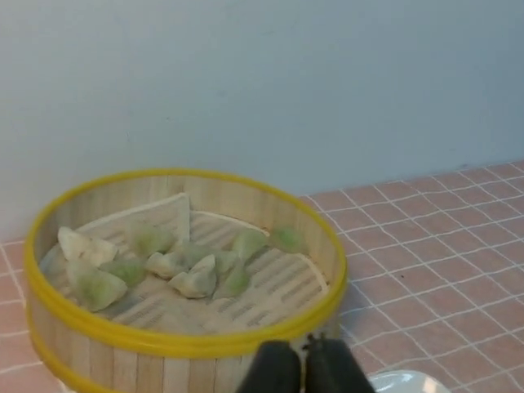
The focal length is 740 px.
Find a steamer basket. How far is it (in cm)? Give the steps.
Position in the image: (153, 357)
Endpoints: (28, 294), (342, 294)
Apparent size = 342 - 28 = 314 px
Physical size ≈ 23.2 cm
Distance = focal length × physical size / apparent size = 740 × 23.2 / 314 = 54.7 cm
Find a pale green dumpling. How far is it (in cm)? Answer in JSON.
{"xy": [99, 289], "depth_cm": 56.4}
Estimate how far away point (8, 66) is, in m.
0.606
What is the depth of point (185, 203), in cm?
70.5
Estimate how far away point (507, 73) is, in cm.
92.1
